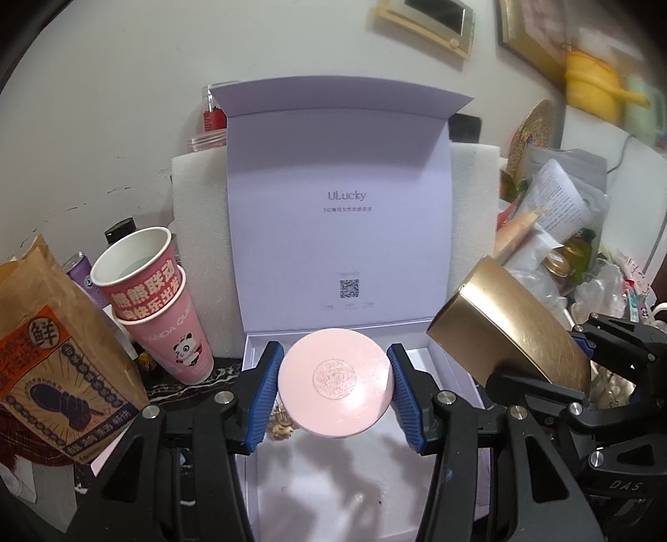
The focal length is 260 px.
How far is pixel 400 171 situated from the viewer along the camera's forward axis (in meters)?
0.226

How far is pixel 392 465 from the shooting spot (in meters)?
0.201

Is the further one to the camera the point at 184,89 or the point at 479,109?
the point at 479,109

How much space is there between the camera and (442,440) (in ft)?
0.203

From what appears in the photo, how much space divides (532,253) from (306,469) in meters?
0.352

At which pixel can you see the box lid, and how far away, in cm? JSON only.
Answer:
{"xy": [338, 217], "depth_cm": 23.3}

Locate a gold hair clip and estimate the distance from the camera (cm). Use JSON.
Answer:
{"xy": [281, 427], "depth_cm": 21.7}

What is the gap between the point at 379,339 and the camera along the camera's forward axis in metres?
0.285

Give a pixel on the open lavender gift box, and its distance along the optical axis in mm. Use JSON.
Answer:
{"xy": [333, 492], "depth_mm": 181}

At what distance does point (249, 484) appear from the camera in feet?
0.534

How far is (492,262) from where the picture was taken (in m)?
0.119

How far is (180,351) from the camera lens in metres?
0.219

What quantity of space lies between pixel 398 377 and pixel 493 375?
0.161 feet

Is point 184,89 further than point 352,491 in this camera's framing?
Yes

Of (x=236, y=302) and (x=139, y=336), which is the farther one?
(x=236, y=302)

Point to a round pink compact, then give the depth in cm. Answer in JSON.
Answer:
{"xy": [335, 381], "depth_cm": 9.9}

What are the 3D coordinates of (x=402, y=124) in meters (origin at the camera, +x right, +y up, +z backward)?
(0.070, 0.156, -0.212)

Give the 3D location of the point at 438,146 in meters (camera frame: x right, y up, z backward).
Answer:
(0.109, 0.139, -0.221)

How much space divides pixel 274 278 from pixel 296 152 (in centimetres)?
12.2

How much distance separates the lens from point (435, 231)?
24.6 cm

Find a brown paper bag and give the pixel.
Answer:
(54, 367)

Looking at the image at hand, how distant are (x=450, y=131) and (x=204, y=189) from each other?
261 millimetres
